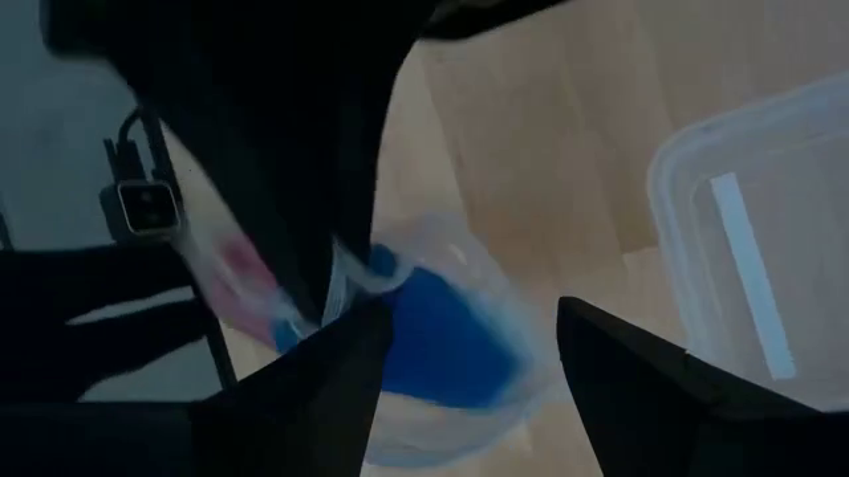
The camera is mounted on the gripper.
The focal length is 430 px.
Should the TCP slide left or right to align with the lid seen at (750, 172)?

right

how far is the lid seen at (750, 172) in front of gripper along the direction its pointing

13.1 centimeters

